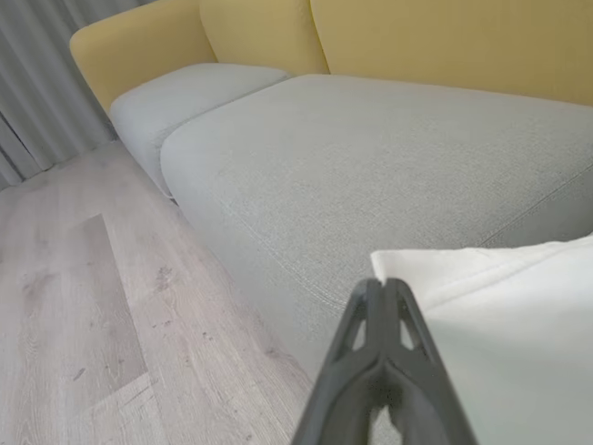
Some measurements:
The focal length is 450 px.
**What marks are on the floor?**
The floor has a wood-grain pattern with scattered darker knots.

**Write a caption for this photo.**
A gripper reaches toward a white cloth on a grey and yellow sofa.

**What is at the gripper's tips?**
The corner of a white cloth

**Please report the distance between the lens and the yellow backrest at pixel 570,9. Give it in metres.**
0.64

